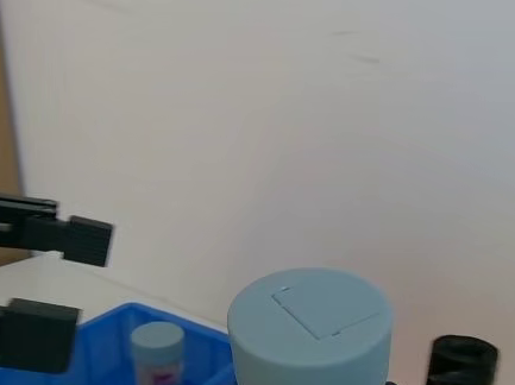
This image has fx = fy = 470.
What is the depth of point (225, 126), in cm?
55.2
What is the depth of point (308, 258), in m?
0.550
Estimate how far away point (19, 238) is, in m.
0.193
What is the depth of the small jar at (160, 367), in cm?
44.2
